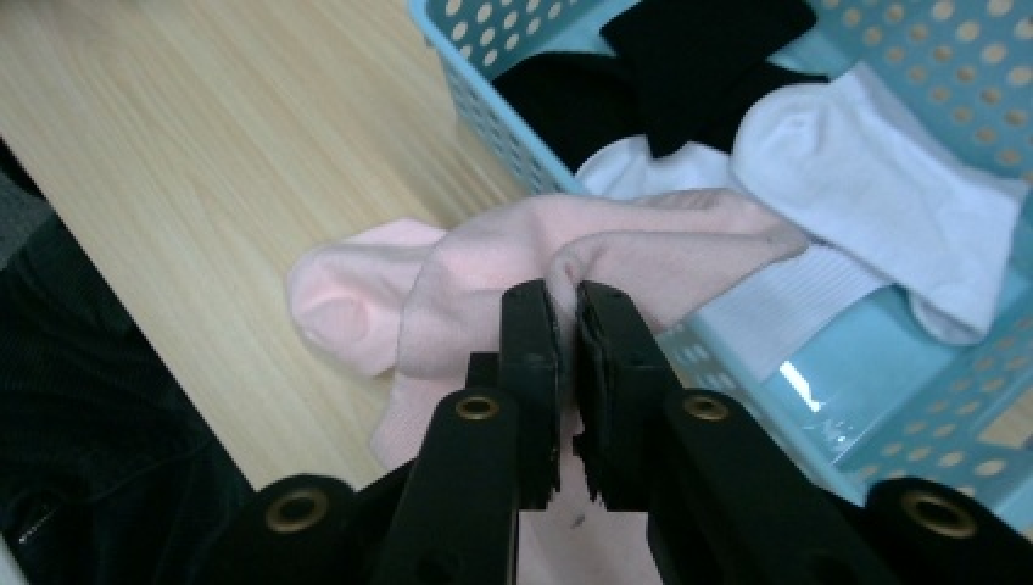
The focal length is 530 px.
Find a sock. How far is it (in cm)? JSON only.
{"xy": [841, 162], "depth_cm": 25.0}
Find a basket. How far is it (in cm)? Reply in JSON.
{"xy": [888, 405], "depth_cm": 25.7}
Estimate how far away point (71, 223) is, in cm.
28.6
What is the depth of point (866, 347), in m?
0.26
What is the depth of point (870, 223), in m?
0.25
